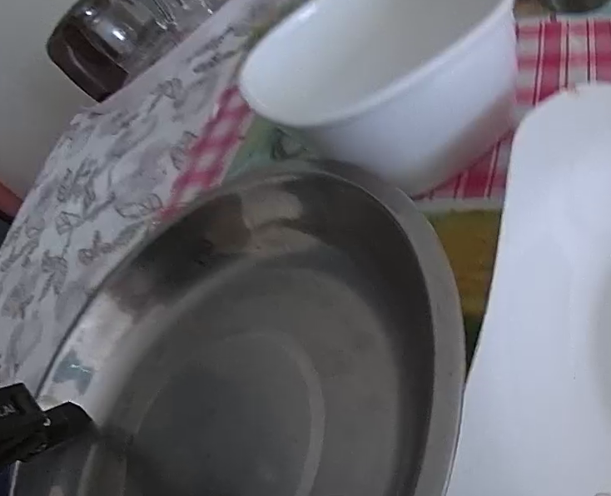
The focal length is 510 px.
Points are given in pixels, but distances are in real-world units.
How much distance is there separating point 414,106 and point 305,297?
3.28 inches

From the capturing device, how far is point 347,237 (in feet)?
0.610

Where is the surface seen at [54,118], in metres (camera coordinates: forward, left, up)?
(1.036, 0.561, 0.321)

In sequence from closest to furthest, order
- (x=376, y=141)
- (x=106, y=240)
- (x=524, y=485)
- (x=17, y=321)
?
(x=524, y=485), (x=376, y=141), (x=106, y=240), (x=17, y=321)

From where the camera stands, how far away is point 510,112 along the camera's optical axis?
0.649ft

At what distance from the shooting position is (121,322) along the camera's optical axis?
256 mm

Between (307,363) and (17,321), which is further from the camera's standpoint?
(17,321)

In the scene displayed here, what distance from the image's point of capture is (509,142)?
201 mm

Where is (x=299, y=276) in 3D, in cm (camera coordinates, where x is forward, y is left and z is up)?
(20.6, 0.2, -1.1)

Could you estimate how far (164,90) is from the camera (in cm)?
45.6

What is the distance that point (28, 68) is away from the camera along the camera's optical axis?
0.899 metres

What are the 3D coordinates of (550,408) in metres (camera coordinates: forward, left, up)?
(0.122, -0.066, -0.041)

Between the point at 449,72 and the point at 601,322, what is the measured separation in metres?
0.093

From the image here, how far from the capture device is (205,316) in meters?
0.233

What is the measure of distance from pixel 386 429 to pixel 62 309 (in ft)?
0.929

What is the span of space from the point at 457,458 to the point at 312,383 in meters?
0.072

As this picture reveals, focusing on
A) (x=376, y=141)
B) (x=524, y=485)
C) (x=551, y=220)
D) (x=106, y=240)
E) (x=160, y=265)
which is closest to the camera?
(x=524, y=485)

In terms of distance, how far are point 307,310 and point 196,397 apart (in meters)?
0.064

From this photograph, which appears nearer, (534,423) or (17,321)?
(534,423)

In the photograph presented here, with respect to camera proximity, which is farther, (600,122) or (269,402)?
(269,402)

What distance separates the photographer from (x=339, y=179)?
0.578ft

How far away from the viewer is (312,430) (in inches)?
6.51

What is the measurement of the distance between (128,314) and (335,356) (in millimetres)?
131
